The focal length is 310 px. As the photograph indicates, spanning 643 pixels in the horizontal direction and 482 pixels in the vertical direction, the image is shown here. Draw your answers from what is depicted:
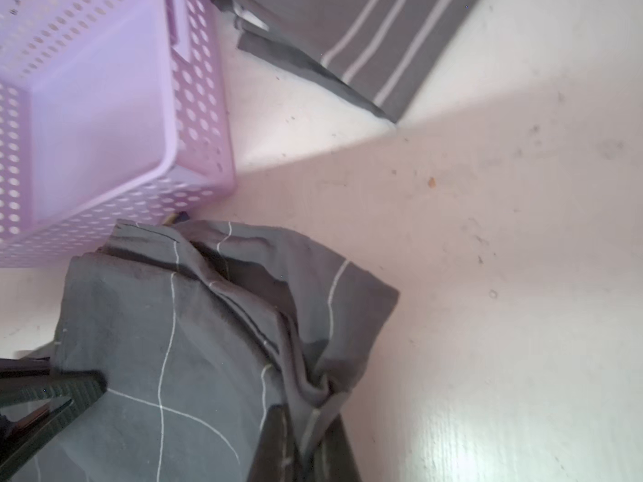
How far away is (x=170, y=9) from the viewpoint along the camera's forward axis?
223 millimetres

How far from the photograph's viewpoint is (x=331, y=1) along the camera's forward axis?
0.241m

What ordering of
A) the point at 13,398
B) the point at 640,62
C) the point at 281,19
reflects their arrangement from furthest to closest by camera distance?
1. the point at 281,19
2. the point at 640,62
3. the point at 13,398

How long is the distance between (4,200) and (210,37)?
332mm

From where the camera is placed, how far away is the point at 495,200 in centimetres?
20.3

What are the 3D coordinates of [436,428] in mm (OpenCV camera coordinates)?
(74, 114, 198)

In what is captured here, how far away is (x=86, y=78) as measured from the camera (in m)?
0.375

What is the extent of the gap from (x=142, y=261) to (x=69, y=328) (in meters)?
0.062

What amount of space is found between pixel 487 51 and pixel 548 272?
0.466ft

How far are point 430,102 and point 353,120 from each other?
5.7 cm

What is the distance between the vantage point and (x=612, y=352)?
173mm

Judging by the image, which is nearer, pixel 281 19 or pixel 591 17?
pixel 591 17

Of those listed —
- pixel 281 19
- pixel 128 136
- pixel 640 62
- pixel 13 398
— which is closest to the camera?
pixel 13 398

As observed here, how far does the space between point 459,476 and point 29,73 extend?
1.996 feet

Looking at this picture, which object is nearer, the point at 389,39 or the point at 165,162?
the point at 165,162

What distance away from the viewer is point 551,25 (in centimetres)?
20.4

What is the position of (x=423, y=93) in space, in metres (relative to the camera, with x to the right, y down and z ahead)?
(0.073, -0.099, 0.226)

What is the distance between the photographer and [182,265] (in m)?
0.169

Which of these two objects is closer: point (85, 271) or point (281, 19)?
point (85, 271)

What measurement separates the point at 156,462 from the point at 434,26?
0.318 metres

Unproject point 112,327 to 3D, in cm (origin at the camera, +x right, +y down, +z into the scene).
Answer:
(-13.0, 5.1, 18.6)

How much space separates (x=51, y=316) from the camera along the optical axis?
13.76 inches

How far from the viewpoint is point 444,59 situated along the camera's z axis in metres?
0.224
